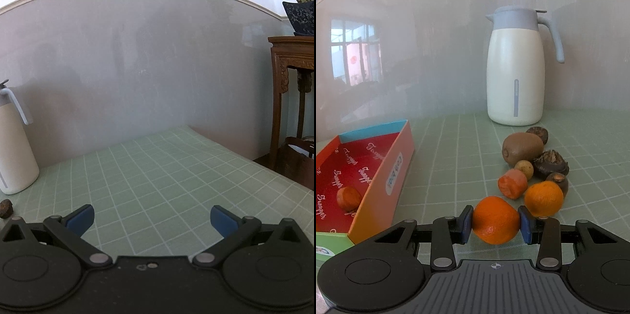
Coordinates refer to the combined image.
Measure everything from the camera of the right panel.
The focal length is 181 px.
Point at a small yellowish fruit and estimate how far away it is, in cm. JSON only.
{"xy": [524, 168], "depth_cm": 21.2}
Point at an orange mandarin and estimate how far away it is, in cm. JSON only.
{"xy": [496, 218], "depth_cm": 12.2}
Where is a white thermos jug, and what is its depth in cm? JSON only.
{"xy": [515, 69], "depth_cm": 31.4}
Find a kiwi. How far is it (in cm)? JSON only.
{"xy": [522, 147], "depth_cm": 23.1}
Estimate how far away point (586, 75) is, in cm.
44.2
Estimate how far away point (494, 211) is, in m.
0.12
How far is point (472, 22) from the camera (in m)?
0.34
